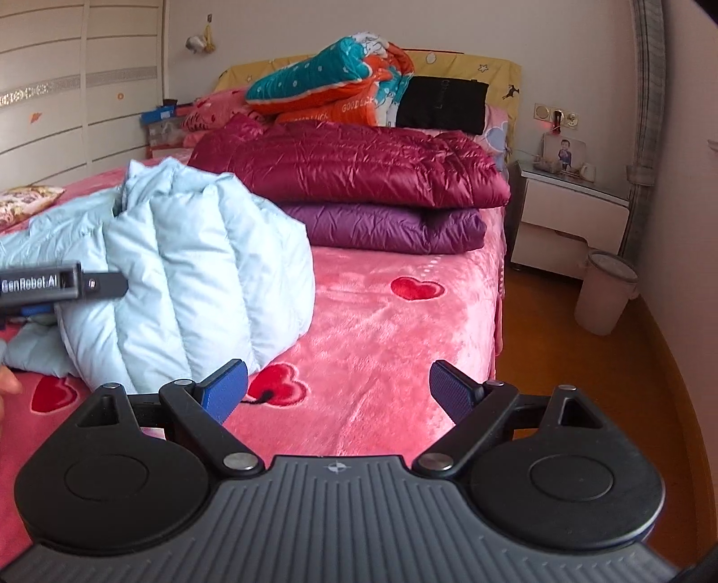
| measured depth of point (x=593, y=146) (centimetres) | 111.7 |
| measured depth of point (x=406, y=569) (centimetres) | 3.5 |
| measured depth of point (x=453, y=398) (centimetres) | 11.4 |
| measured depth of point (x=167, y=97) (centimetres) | 183.5 |
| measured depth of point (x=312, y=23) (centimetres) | 131.3 |
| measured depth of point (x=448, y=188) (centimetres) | 42.9 |
